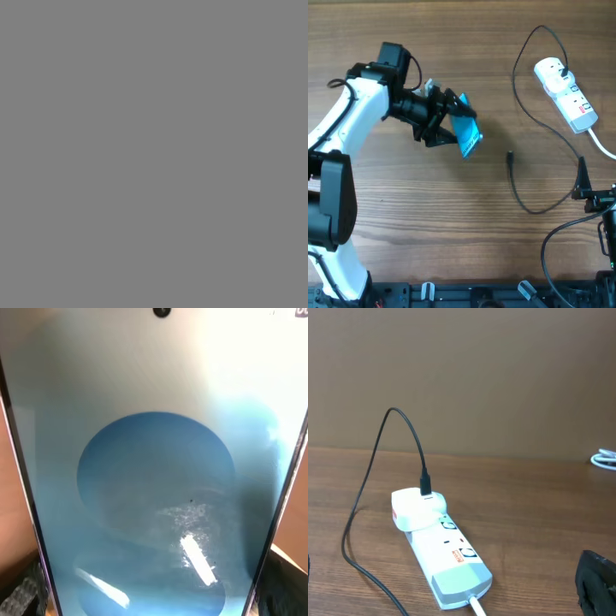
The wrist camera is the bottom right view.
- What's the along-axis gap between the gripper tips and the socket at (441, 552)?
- Roughly 7.1in ahead of the tips.
